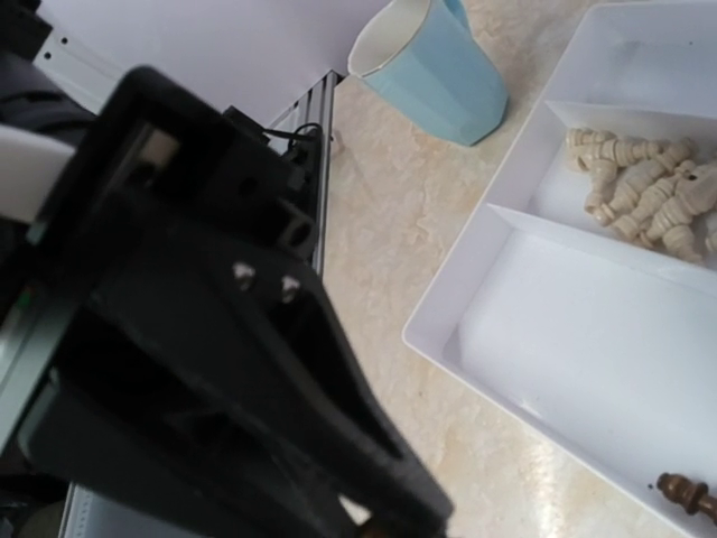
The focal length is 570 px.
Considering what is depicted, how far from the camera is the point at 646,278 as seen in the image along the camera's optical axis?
28.2 centimetres

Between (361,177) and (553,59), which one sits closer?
(553,59)

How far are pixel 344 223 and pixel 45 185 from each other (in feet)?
1.392

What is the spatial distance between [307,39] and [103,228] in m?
0.674

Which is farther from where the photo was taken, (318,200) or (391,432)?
(318,200)

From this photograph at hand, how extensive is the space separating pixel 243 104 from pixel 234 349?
0.754 metres

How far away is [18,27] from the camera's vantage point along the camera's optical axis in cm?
18.7

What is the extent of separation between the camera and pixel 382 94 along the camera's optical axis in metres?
0.411

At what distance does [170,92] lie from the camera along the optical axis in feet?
0.386

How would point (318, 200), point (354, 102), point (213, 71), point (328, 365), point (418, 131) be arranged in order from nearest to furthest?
point (328, 365), point (418, 131), point (318, 200), point (354, 102), point (213, 71)

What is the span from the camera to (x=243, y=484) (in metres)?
0.115

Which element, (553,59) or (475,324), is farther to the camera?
(553,59)

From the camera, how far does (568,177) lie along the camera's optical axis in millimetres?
354

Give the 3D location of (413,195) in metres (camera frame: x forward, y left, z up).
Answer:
(0.479, -0.051, 0.062)

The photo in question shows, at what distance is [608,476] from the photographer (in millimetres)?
240

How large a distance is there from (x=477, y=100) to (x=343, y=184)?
0.666 ft

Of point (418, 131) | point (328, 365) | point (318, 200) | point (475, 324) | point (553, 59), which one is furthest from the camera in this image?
point (318, 200)

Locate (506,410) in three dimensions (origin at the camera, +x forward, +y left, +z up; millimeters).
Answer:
(296, -82, -76)

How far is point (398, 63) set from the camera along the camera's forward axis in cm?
37.5

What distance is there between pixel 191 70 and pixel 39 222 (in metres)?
0.697

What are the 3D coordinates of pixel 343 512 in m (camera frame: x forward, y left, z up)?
(0.126, 0.002, -0.056)

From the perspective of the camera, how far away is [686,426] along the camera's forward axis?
233 mm

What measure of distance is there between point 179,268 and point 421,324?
270 millimetres
